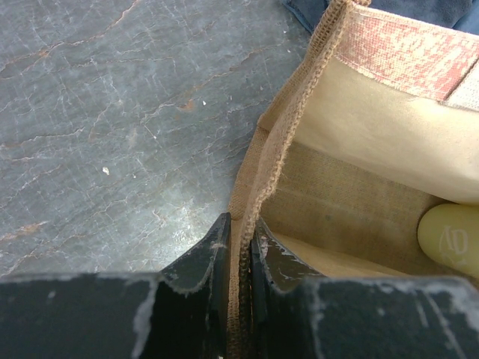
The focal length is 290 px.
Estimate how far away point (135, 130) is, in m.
0.352
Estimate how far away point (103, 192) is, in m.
0.351
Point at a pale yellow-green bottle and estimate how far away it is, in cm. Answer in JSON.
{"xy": [447, 231], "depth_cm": 31.4}
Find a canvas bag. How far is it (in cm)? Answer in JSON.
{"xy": [364, 142], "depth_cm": 22.5}
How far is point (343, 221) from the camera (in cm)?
36.4
